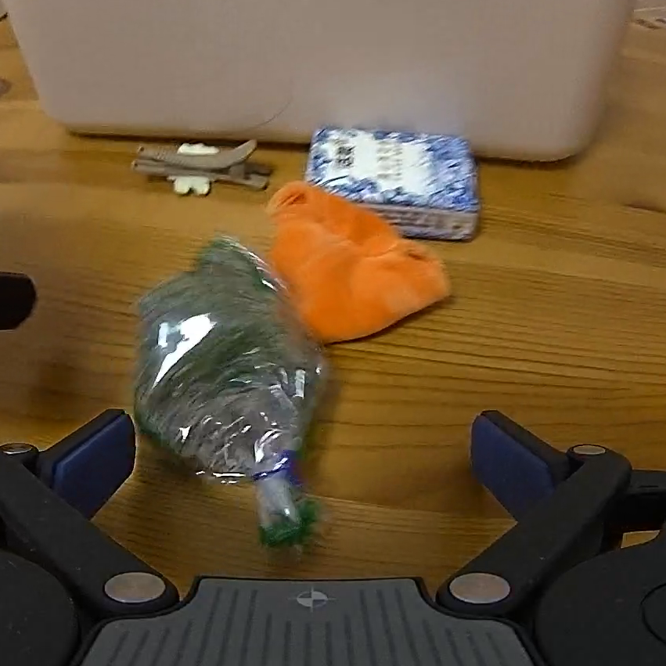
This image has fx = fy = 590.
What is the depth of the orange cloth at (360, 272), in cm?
20.1
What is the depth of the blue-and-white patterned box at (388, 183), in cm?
21.9
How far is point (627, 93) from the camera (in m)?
0.312
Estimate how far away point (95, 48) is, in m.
0.228
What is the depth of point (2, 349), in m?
0.192
